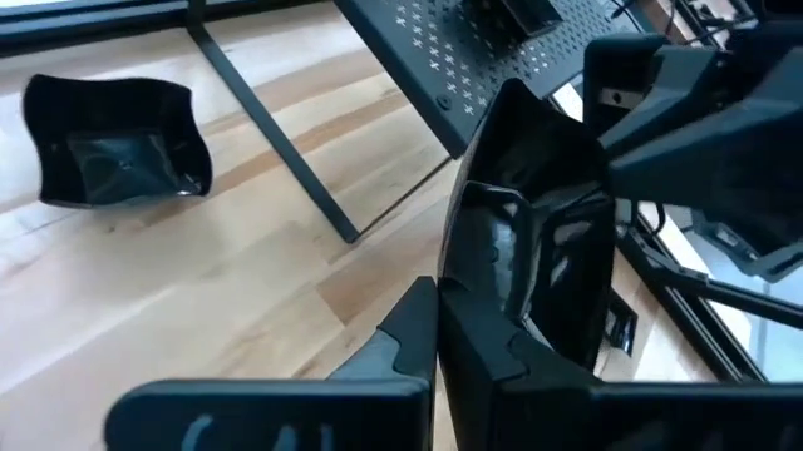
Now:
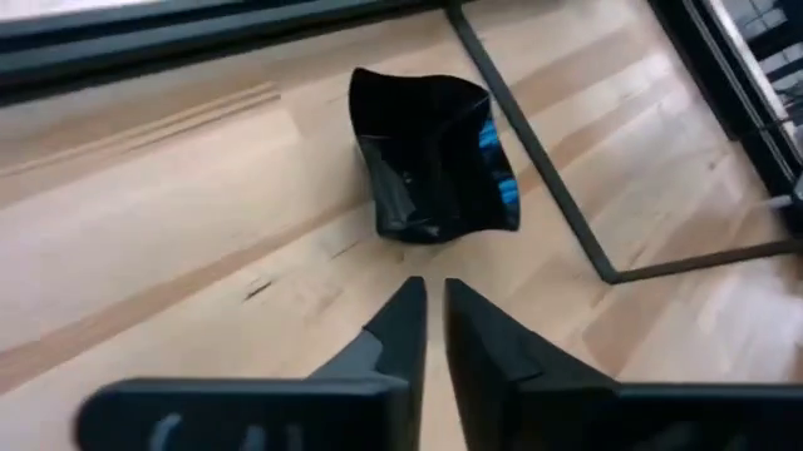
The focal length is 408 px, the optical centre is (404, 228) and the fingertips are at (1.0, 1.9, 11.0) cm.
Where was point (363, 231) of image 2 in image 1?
[63, 209]
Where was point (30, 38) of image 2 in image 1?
out of view
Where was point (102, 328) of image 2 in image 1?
out of view
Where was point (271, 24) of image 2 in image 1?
out of view
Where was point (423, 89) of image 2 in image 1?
[119, 90]
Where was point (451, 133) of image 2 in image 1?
[166, 125]
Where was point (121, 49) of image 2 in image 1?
out of view
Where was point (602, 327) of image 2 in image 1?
[339, 280]
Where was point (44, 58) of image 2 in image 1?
out of view
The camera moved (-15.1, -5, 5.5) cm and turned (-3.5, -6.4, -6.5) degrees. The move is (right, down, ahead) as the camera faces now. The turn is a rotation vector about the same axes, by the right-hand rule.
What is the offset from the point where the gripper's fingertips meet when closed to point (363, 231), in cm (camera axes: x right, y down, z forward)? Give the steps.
Match in image 1: (63, 209)
Lens distortion: small
Corrected for the turn = (63, 209) rotated by (3.5, 6.4, 6.5) degrees = (137, 153)
Disparity in x = 137 - 363 = -226 px
Pixels from centre = 137 - 404 = -267 px
Depth = (focal length * move right - pixels from centre * move ahead) / disparity = (408 * (-15.1) - (-267) * 5.5) / (-226) = (-6160.8 - (-1468.5)) / (-226) = -4692.3 / (-226) = 20.8 cm
Right of the camera = (x - centre x) * depth / focal length = (363 - 404) * 20.8 / 408 = -2.1 cm
Down from the camera = (y - centre y) * depth / focal length = (231 - 228) * 20.8 / 408 = 0.2 cm
Offset = (right, down, depth) - fingertips = (-2.1, 0.2, 20.8) - (1.0, 1.9, 11.0) = (-3.1, -1.7, 9.8) cm
Between the fingers? no
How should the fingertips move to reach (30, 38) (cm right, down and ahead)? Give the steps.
Match in image 1: out of view, so can't triangulate
Estimated depth: about 15.4 cm
Right of the camera: about -14.3 cm
Down from the camera: about -7.3 cm
Offset = (right, down, depth) - fingertips = (-14.3, -7.3, 15.4) - (1.0, 1.9, 11.0) = (-15.3, -9.2, 4.4) cm
Between the fingers? no
